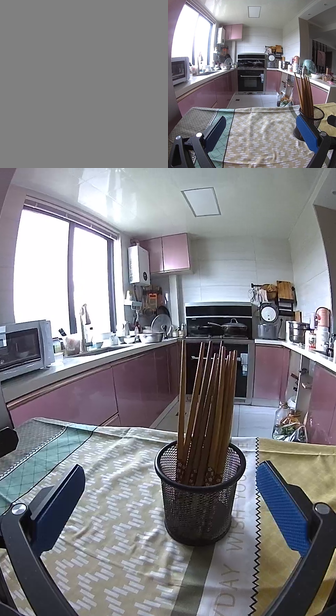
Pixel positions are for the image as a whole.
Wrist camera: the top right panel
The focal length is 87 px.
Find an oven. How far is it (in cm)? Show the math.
Position in the image: (250, 80)
Endpoints: (237, 81), (265, 81)
Span in the image = 265 - 237 = 28 px
Actual span ≈ 82.3 cm
Depth = focal length · actual span / span in the image = 87 · 82.3 / 28 = 255.7 cm
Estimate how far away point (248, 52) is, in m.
2.72
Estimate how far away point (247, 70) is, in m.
2.39
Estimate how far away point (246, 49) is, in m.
2.69
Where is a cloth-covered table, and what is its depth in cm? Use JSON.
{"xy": [206, 113], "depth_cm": 35.1}
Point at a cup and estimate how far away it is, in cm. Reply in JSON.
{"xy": [316, 121], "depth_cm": 20.0}
